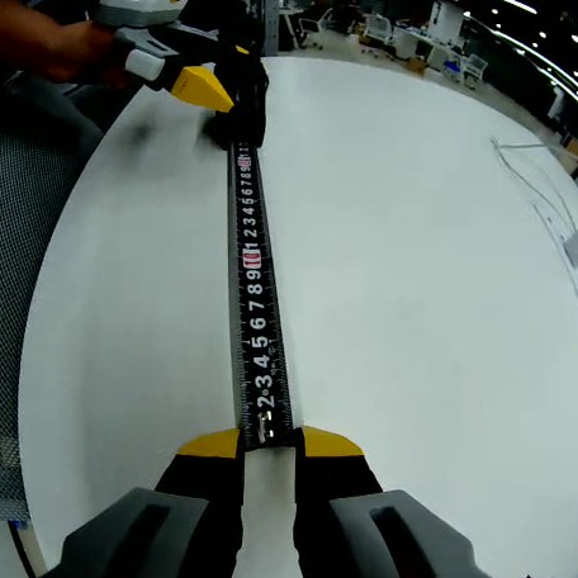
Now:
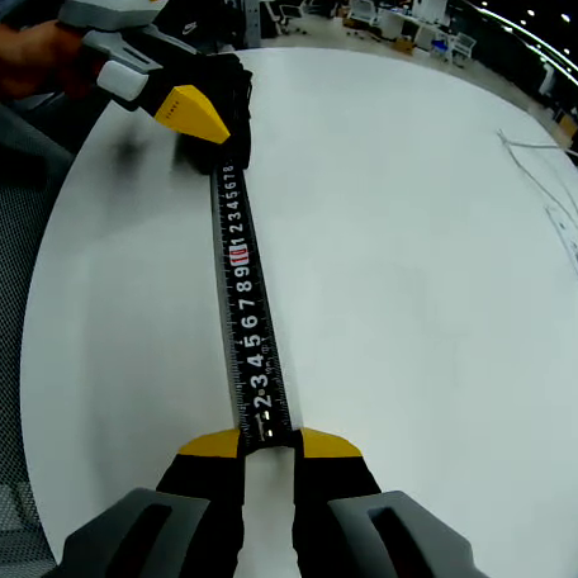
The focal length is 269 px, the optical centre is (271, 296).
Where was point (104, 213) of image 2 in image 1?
[130, 177]
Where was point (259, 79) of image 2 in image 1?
[274, 84]
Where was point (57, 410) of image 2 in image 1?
[58, 335]
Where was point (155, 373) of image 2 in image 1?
[160, 299]
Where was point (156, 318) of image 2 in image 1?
[168, 256]
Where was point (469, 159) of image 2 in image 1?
[459, 162]
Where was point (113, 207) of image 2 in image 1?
[139, 173]
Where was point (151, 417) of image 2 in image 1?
[149, 339]
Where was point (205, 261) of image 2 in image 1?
[217, 215]
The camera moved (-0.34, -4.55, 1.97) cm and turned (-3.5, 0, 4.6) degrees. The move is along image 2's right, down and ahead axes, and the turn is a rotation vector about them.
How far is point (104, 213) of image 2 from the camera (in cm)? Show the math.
In image 1: (130, 177)
Lens distortion: too large to triangulate
Estimated depth ~ 18.6 cm
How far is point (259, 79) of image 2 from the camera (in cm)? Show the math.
In image 1: (274, 84)
Lens distortion: too large to triangulate
Estimated depth ~ 26.2 cm
